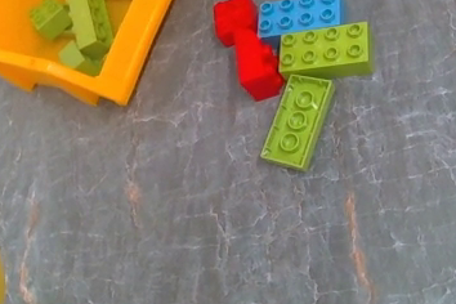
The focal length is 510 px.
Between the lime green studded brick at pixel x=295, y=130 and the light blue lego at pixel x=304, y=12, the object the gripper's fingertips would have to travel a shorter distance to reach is the lime green studded brick.
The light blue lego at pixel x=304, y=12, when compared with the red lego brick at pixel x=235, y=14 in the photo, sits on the right.
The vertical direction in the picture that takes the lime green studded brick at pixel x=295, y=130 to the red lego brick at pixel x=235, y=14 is up.
